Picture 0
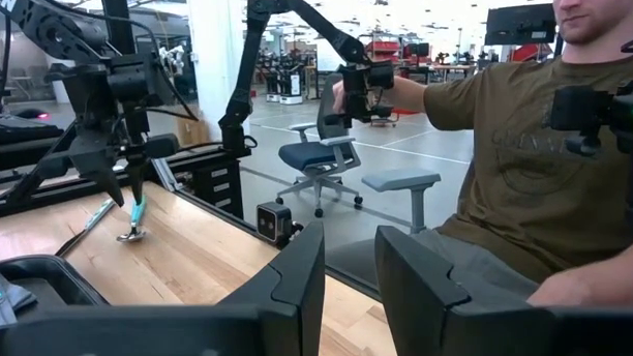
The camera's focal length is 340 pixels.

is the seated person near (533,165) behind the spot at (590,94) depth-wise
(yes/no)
yes
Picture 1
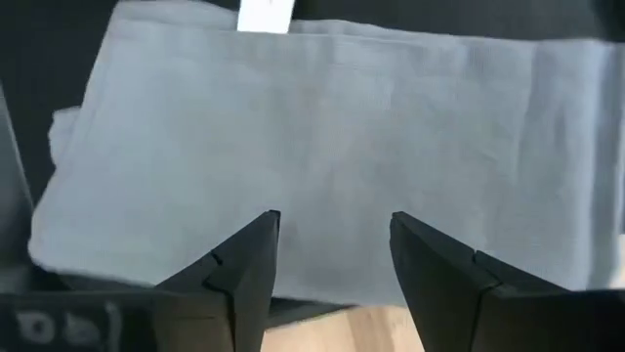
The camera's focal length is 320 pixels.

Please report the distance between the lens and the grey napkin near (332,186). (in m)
0.153m
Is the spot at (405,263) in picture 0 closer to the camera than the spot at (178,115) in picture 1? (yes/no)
yes
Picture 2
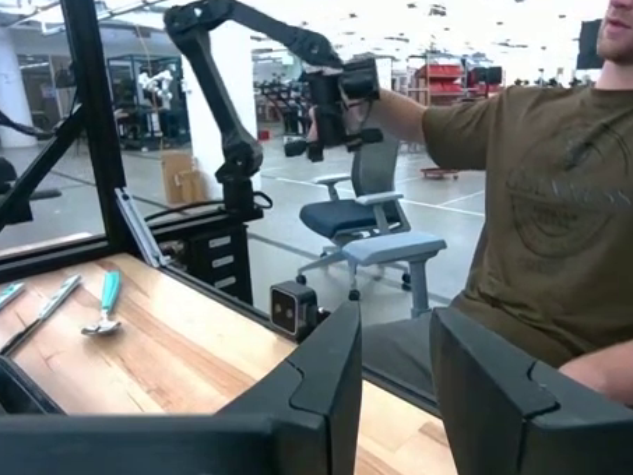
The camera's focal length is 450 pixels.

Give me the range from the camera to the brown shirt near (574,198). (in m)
0.536m
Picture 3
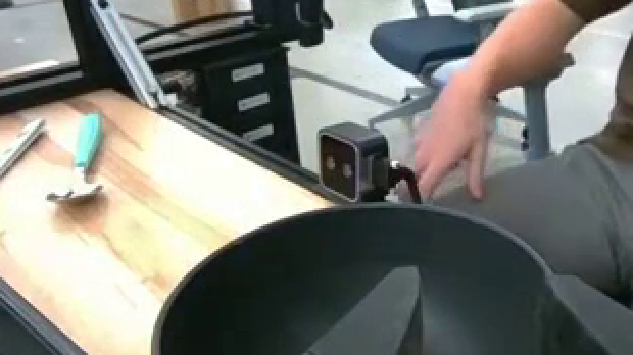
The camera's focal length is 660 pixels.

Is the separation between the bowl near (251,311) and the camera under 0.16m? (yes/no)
no
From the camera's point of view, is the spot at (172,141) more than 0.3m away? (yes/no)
yes
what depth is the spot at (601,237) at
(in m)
0.591m
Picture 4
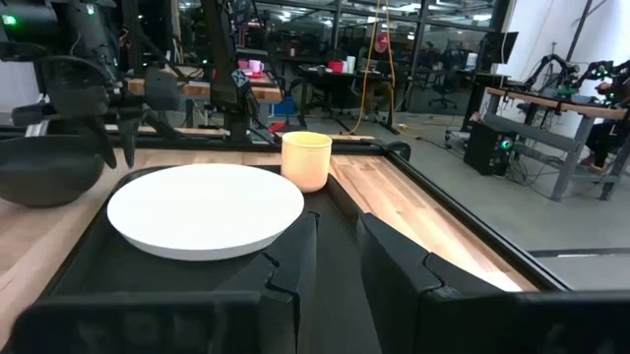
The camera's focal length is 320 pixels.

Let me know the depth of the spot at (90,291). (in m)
0.305m
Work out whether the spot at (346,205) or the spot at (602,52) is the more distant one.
the spot at (602,52)
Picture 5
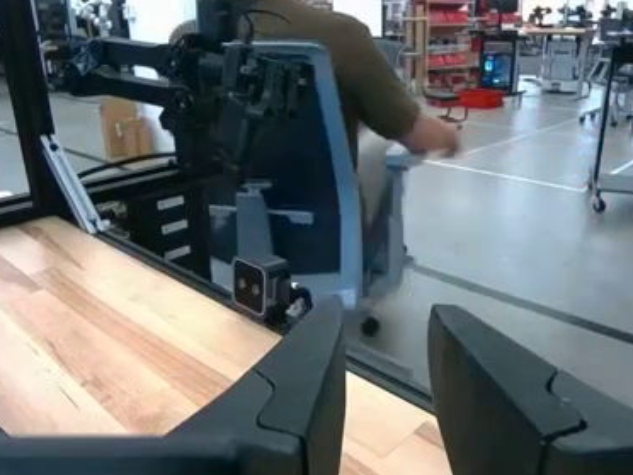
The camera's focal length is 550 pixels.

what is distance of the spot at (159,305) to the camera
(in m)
0.502m
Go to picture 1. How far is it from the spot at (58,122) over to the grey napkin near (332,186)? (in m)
0.153m
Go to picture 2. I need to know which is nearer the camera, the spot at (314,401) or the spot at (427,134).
the spot at (314,401)
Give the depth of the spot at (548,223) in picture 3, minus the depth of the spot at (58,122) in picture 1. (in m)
0.446m
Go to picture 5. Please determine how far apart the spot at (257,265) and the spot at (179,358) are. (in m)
0.094m
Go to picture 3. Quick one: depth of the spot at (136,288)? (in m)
0.409m
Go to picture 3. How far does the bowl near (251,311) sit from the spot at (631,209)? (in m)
0.430m
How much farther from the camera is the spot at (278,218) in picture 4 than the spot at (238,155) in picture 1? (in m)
0.287m
